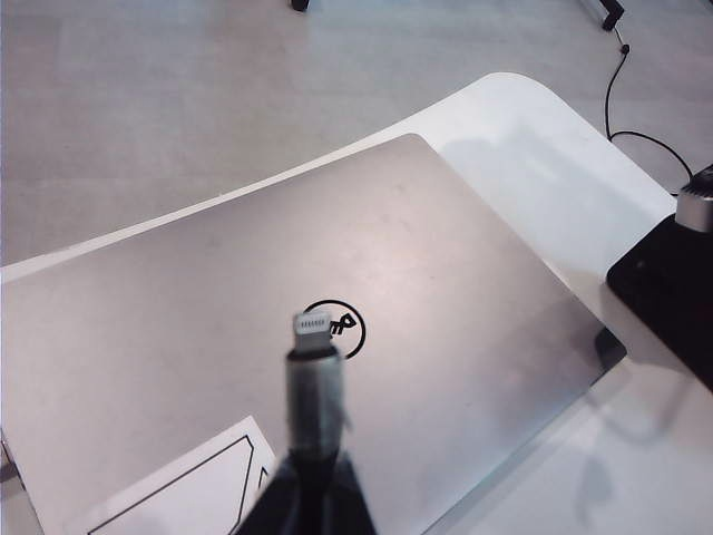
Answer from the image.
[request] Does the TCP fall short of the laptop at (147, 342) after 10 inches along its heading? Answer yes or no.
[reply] no
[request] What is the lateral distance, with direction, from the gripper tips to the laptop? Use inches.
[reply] left: 4.3 inches
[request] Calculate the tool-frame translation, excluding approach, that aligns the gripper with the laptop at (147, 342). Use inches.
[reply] left: 4.3 inches / down: 3.4 inches
